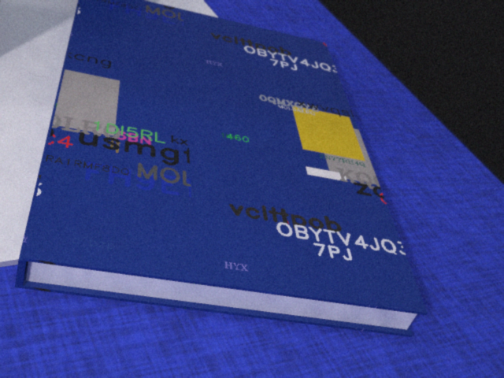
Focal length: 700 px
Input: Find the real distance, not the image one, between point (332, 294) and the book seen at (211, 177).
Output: 2.3 inches.
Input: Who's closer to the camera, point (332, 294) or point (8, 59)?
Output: Point (332, 294).
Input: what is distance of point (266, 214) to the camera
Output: 8.9 inches.
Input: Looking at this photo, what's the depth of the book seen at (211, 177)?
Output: 9.2 inches.
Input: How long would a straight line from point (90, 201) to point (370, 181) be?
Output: 4.2 inches.
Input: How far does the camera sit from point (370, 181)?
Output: 10.2 inches.
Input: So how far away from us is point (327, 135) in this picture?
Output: 10.9 inches.
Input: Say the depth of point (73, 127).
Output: 9.1 inches.
